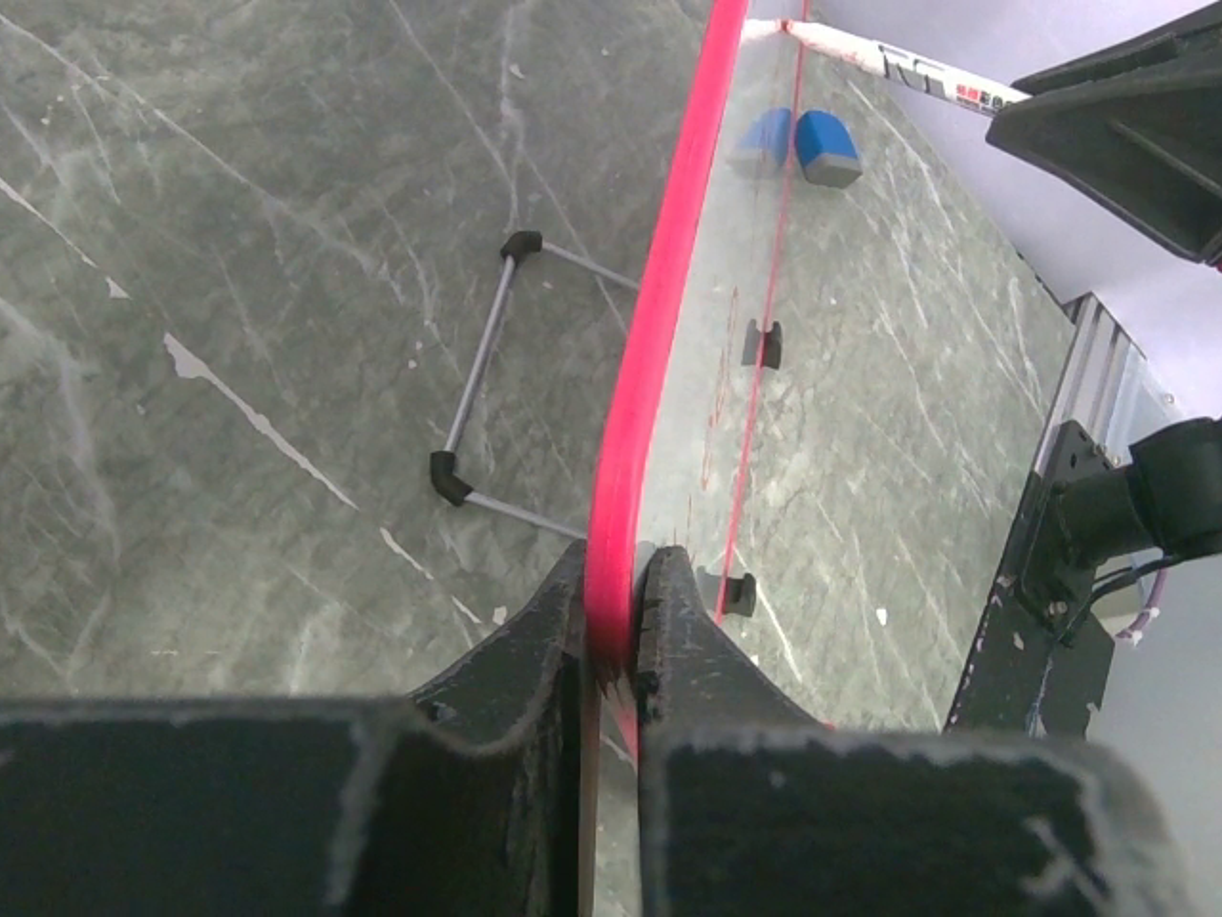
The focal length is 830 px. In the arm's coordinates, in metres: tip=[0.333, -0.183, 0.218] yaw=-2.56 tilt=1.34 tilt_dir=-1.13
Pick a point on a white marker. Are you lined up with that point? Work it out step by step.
White marker: at (881, 58)
Where the gripper would land if lowered straight down: (348, 694)
Offset right in the image ≈ 0.096 m
Offset up in the image ≈ 0.194 m
Image right, in the arm's axes = (cos(yaw), sin(yaw)) = (cos(-2.56), sin(-2.56)) = (-0.836, -0.549)
Image up, in the arm's axes = (-sin(yaw), cos(yaw)) = (0.549, -0.836)
Move = offset right * image right + offset up * image up = 0.096 * (-0.836, -0.549) + 0.194 * (0.549, -0.836) = (0.026, -0.215) m
Goal = tip + move = (0.333, -0.183) + (0.026, -0.215) = (0.359, -0.398) m
Length of the move = sqrt(0.026^2 + (-0.215)^2) = 0.217 m
Lined up (within 0.02 m)? 0.217 >= 0.02, so no
